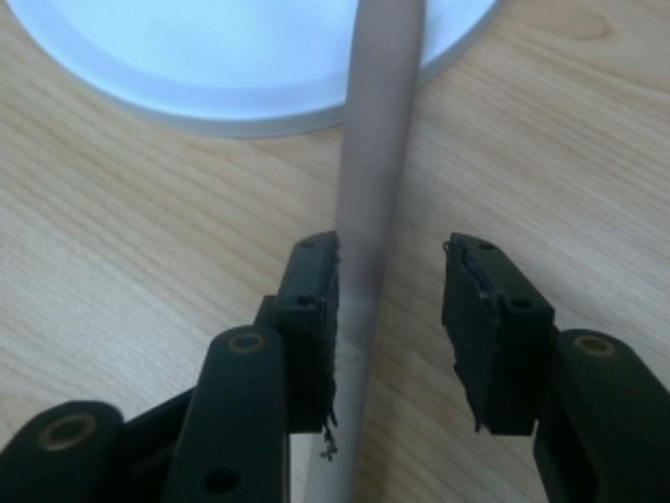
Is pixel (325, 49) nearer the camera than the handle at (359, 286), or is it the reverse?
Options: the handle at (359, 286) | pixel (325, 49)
the handle at (359, 286)
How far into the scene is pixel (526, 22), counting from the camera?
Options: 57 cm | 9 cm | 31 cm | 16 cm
16 cm
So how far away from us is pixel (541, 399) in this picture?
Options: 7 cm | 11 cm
7 cm
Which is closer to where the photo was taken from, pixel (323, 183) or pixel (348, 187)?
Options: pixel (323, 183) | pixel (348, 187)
pixel (348, 187)
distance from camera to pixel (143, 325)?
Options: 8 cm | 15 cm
15 cm
